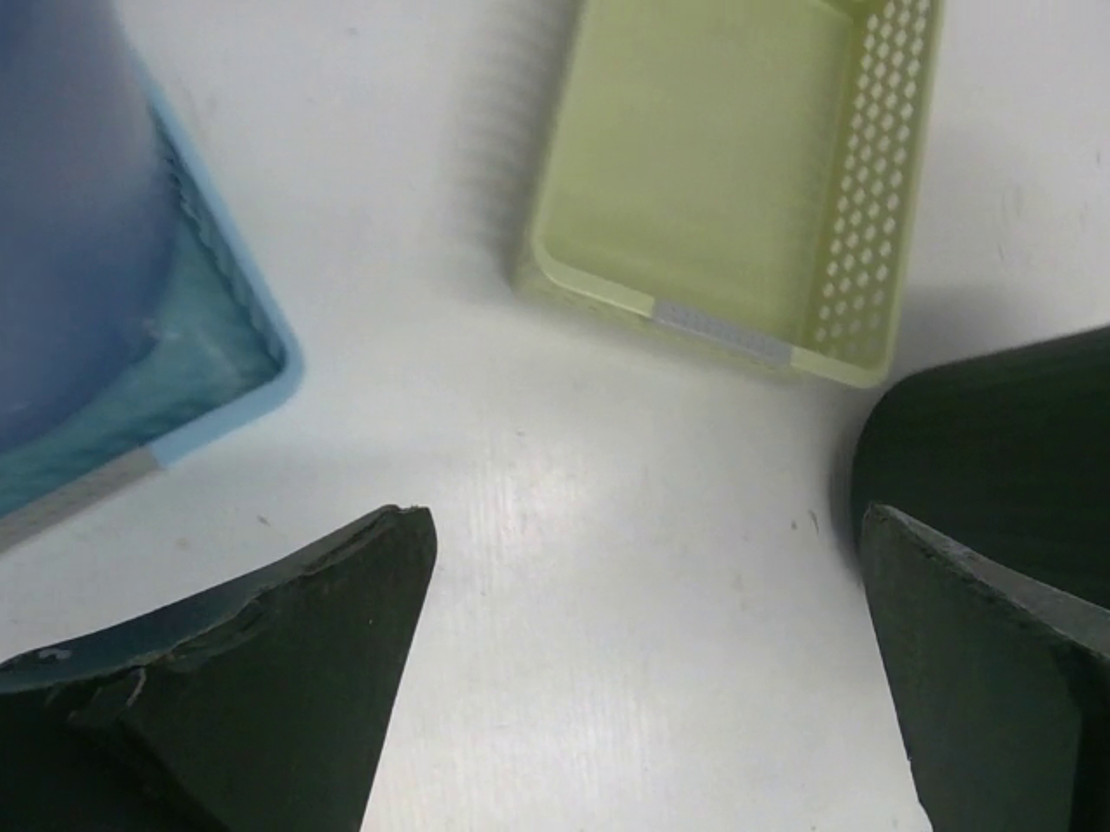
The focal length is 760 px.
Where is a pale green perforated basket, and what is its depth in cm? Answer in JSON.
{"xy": [722, 217], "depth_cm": 47.5}
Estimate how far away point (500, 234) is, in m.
0.42
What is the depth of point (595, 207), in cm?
44.3
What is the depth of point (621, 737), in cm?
43.3
